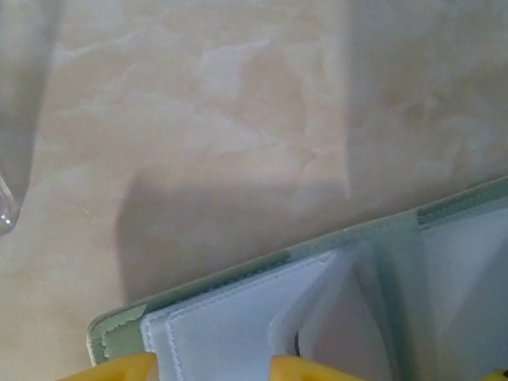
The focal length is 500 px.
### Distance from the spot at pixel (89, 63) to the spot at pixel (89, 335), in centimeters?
~6.8cm

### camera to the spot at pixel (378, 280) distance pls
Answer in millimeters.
~146mm

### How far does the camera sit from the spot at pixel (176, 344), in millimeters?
~125mm

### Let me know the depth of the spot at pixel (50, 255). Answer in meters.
~0.117m

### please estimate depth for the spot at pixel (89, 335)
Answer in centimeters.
~12.1cm

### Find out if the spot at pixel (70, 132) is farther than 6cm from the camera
Yes

